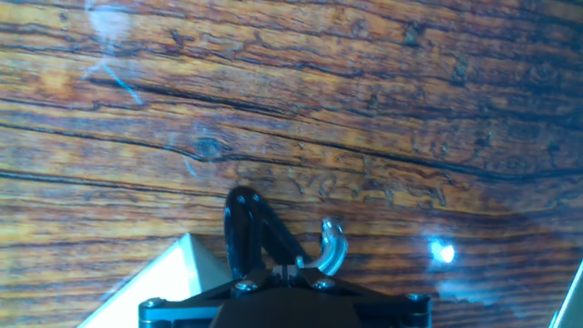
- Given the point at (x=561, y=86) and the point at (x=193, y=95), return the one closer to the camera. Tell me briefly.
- The nearer one is the point at (x=193, y=95).
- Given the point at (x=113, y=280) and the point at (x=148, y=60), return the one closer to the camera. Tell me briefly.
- The nearer one is the point at (x=148, y=60).
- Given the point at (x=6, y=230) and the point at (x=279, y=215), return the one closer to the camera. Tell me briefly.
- The nearer one is the point at (x=6, y=230).
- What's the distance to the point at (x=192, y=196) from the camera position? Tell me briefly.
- I'd estimate 0.407 metres.
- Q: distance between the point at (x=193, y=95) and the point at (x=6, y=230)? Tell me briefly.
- About 0.202 metres, straight-line.
